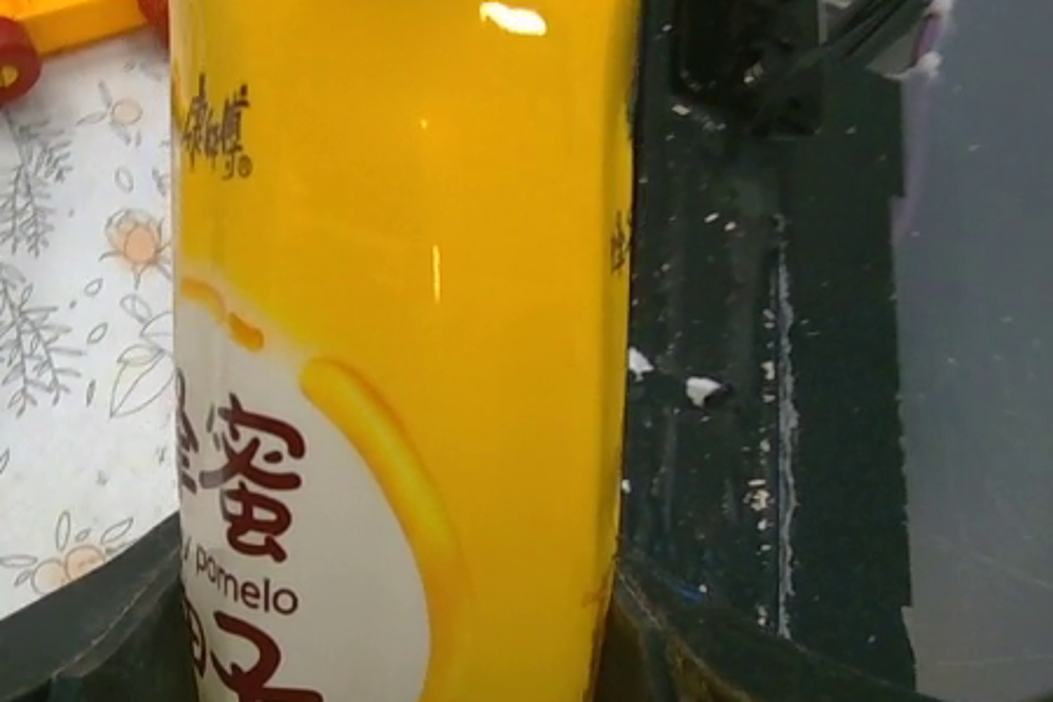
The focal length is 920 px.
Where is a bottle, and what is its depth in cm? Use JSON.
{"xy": [405, 10], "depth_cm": 7.1}
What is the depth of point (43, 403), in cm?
27.0
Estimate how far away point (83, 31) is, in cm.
30.0
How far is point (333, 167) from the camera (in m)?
0.074
